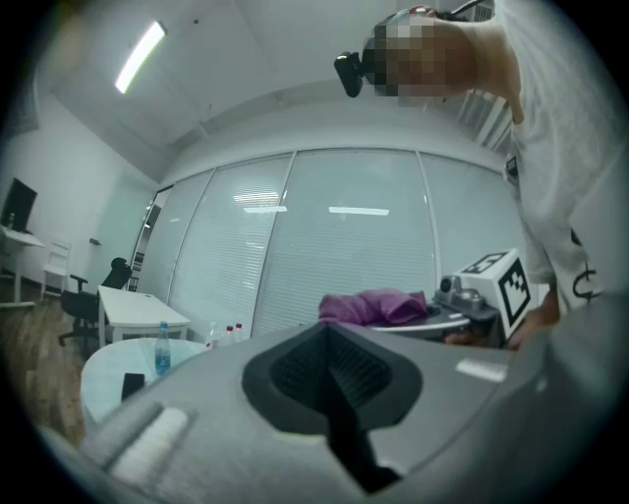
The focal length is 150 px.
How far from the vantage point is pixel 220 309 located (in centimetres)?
96.1

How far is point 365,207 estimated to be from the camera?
3.232 feet

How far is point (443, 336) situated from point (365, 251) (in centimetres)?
81.7

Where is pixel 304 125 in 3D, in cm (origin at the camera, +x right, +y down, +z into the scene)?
(-18.4, -143.6, 140.8)

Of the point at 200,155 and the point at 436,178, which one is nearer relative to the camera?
the point at 436,178

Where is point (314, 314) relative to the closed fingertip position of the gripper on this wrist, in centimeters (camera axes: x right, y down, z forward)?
(-3.9, 33.3, 73.1)

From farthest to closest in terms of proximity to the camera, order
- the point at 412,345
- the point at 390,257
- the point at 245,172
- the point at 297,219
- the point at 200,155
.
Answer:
the point at 200,155
the point at 245,172
the point at 297,219
the point at 390,257
the point at 412,345

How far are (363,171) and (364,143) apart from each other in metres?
0.370

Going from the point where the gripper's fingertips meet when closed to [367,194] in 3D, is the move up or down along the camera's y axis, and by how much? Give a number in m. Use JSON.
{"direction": "up", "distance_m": 0.457}

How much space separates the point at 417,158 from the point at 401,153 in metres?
0.148

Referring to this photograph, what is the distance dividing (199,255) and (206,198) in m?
0.696

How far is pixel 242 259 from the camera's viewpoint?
3.429 feet

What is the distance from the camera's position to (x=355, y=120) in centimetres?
129.4

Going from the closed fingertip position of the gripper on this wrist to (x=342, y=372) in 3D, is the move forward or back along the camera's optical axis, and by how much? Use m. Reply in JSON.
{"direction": "back", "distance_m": 0.031}

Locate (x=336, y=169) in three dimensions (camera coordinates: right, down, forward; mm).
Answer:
(136, -663, 1133)

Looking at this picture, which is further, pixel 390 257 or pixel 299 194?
pixel 299 194

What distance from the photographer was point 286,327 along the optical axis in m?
0.844

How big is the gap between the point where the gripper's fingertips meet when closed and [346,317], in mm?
34

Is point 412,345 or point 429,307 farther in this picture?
point 429,307

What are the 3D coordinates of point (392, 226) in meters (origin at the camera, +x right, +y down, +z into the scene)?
(0.476, -0.151, 0.910)

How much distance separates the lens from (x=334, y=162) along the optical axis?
1.162 metres

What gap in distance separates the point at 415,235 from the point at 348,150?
0.947 m

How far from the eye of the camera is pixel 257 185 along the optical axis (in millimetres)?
1260

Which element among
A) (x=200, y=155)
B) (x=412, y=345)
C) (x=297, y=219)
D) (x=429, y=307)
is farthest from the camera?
(x=200, y=155)

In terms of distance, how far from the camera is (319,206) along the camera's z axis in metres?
1.054

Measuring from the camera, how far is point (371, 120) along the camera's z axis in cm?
125.7

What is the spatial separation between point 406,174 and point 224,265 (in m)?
1.620
